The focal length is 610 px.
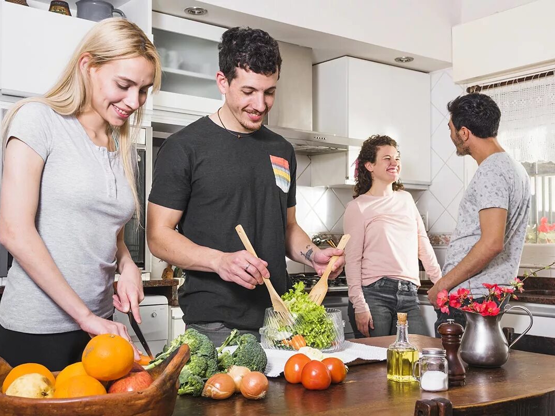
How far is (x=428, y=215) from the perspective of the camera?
14.2 feet

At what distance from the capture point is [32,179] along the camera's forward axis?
1252mm

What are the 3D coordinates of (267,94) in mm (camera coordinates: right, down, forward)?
(-29, -314, 1687)

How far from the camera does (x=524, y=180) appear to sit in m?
2.35

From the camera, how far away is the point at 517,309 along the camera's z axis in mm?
3040

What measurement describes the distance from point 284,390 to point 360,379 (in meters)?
0.20

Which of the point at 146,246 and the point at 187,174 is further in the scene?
the point at 146,246

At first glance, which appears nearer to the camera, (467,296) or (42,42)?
(467,296)

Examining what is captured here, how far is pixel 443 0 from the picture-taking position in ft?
13.5

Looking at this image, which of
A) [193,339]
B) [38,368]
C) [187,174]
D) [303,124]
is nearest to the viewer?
[38,368]

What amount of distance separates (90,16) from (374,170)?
156 cm

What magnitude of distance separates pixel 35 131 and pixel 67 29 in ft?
5.16

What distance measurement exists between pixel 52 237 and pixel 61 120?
26 cm

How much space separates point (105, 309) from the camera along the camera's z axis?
144cm

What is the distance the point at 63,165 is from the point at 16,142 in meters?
0.11

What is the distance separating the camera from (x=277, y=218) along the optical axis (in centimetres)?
174

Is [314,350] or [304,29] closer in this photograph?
[314,350]

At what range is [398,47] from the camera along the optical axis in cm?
382

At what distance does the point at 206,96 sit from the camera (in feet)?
10.6

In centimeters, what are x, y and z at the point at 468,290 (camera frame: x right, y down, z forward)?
(47, 20, 152)

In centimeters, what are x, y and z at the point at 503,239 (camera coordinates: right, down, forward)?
(83, 12, 226)

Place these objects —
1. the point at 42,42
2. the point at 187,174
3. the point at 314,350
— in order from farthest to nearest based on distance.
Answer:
1. the point at 42,42
2. the point at 187,174
3. the point at 314,350

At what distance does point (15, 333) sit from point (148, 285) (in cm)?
144
